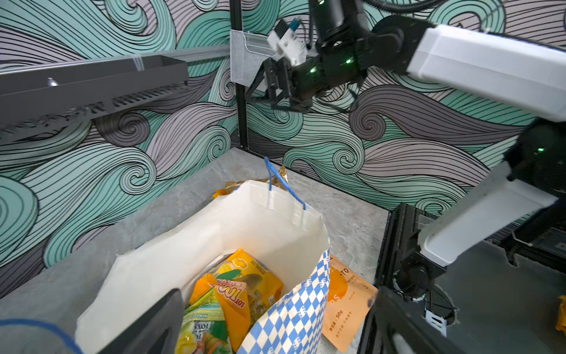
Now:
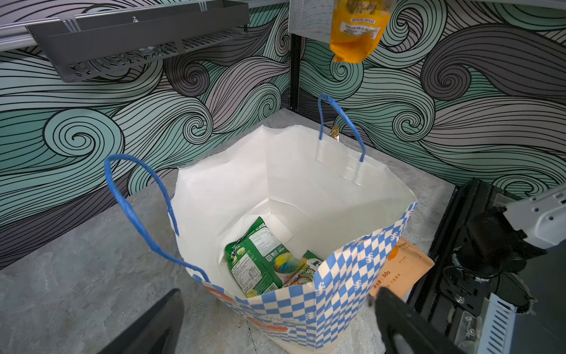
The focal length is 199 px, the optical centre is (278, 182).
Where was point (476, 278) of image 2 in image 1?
[413, 299]
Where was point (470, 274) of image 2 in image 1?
[408, 296]
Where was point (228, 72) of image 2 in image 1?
[172, 119]
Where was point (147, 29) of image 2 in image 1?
[66, 93]
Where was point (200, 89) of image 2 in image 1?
[140, 137]
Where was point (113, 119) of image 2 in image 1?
[22, 181]
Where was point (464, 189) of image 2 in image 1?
[396, 213]
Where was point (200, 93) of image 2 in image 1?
[140, 141]
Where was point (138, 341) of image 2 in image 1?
on the gripper
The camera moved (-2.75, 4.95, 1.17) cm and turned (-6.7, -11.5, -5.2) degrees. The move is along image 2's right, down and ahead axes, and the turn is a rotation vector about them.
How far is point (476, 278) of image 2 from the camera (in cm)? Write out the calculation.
Same point in image 1: (413, 299)
Lens distortion: small, but non-square pixels can throw off triangulation
Estimated depth ≈ 40.6 cm
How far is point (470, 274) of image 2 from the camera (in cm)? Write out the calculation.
Same point in image 1: (408, 296)
Lens distortion: small, but non-square pixels can throw off triangulation
Estimated depth ≈ 41.1 cm
